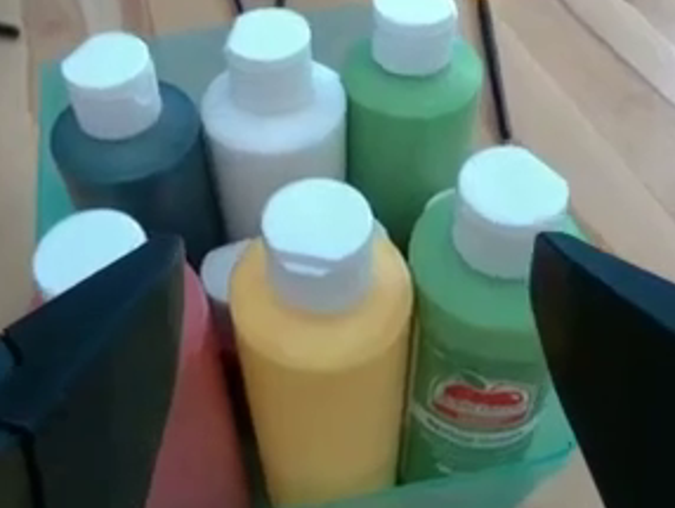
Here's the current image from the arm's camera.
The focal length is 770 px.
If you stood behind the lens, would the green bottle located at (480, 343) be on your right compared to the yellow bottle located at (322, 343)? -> yes
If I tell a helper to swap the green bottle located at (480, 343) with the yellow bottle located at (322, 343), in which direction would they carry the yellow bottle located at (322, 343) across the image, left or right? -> right
